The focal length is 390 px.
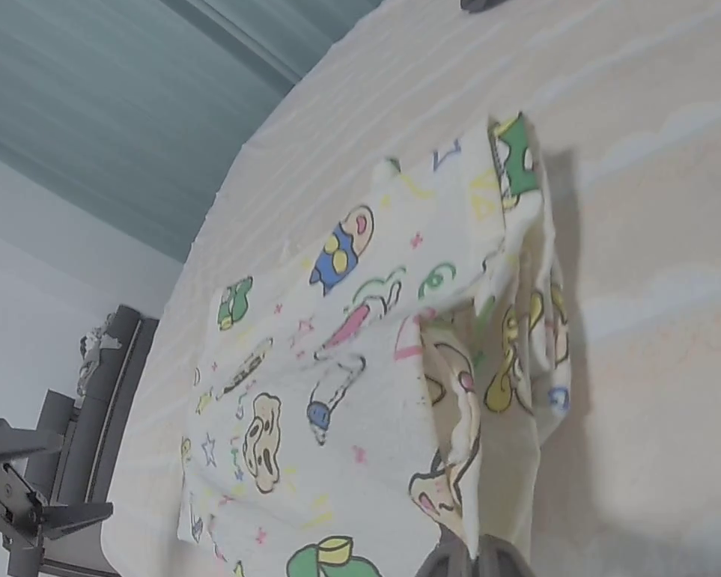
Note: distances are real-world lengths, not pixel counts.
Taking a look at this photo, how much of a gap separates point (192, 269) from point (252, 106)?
42.31 inches

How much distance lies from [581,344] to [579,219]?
5.7cm

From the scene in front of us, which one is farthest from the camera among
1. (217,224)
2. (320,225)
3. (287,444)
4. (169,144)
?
(169,144)

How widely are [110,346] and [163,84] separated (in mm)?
1474

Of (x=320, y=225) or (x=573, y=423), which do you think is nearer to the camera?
(x=573, y=423)

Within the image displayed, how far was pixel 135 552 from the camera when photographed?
0.451 m

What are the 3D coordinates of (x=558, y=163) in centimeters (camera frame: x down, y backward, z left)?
(-6.3, -16.7, -9.1)

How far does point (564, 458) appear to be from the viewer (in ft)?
0.328

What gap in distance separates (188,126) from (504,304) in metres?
2.108

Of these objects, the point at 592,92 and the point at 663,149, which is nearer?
the point at 663,149

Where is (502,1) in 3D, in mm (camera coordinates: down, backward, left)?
(-301, -337, -126)

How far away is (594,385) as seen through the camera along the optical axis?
0.104 metres

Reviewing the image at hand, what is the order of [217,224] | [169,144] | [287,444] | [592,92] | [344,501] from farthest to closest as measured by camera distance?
[169,144] → [217,224] → [592,92] → [287,444] → [344,501]

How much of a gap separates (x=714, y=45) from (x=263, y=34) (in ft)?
5.634

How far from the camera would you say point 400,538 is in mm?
98

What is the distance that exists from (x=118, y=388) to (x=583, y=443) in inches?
101.55

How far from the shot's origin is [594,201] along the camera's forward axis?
140mm

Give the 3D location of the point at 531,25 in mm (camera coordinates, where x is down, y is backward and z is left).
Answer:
(-217, -262, -123)

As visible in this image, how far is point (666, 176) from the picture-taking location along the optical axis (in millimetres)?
117

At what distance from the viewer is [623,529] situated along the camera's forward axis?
76 millimetres

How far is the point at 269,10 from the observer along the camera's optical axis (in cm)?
139.0

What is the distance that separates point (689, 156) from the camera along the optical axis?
11.2 cm
